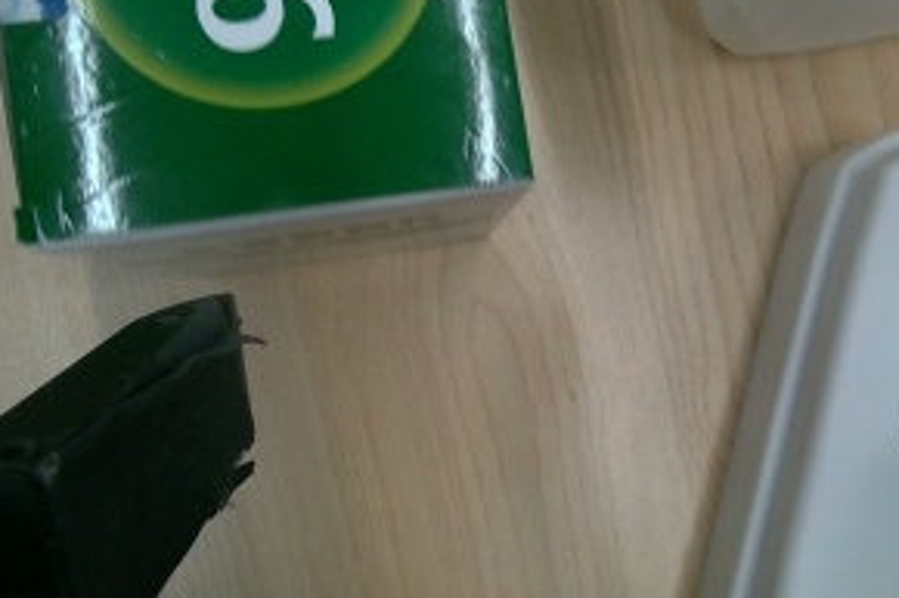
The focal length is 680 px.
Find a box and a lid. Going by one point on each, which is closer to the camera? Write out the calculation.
Box: pixel (255, 60), depth ≈ 10.0 cm
Lid: pixel (857, 450), depth ≈ 16.5 cm
Compare the depths: 10.0 < 16.5
Closer: box
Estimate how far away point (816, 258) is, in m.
0.176
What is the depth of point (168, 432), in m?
0.070
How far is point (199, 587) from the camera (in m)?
0.164
